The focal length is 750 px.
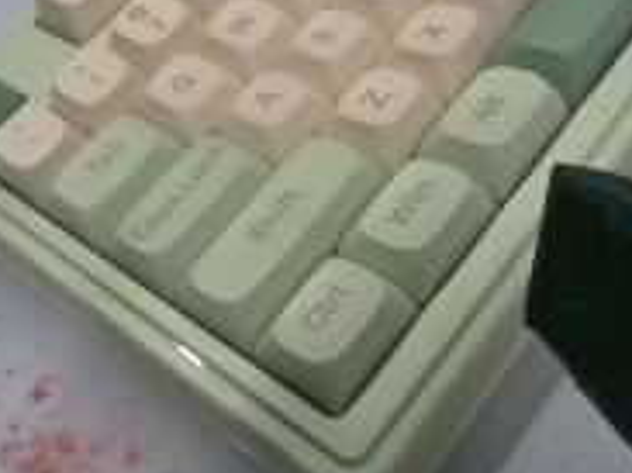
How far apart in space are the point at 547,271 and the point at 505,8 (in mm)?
68

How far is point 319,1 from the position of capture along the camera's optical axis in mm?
163

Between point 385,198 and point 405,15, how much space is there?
0.153 feet

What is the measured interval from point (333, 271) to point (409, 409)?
0.025 m

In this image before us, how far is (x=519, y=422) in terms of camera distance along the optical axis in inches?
5.21

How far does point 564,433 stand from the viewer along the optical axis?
130 mm

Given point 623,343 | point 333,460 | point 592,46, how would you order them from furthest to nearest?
1. point 592,46
2. point 333,460
3. point 623,343

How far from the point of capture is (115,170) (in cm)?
14.2

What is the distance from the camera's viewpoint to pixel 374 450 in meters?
0.114

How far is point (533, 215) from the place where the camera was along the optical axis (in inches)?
5.13

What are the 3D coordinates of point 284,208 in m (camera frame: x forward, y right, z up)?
(0.131, -0.006, 0.005)

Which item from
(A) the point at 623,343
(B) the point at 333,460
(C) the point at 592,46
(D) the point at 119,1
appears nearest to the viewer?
(A) the point at 623,343

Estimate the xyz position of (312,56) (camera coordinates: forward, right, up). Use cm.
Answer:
(15.0, -0.1, 3.5)

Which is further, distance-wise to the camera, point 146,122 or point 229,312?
point 146,122

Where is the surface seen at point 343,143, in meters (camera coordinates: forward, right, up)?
(0.140, 0.005, 0.017)

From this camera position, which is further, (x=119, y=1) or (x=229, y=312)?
(x=119, y=1)

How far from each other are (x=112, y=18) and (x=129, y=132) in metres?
0.043

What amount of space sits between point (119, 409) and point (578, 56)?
0.109 metres

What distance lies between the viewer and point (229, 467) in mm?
138

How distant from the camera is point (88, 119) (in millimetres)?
153

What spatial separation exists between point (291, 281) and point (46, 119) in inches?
2.56

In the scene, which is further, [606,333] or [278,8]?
[278,8]

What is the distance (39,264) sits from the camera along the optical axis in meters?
0.143
